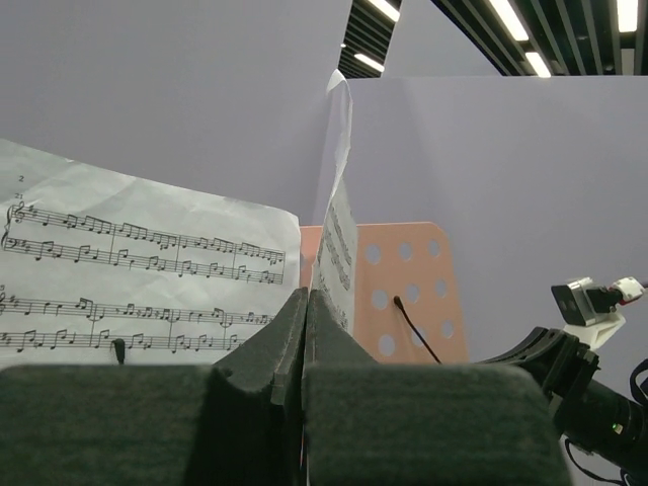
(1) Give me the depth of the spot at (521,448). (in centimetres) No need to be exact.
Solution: About 3 centimetres from the camera.
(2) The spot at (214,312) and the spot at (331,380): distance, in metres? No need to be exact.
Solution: About 0.27 metres.
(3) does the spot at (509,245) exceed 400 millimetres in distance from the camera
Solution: yes
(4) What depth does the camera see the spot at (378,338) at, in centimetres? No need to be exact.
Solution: 37 centimetres from the camera.
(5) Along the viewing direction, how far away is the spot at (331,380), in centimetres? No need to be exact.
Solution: Close to 3 centimetres.
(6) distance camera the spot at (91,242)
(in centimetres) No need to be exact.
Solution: 25 centimetres from the camera.
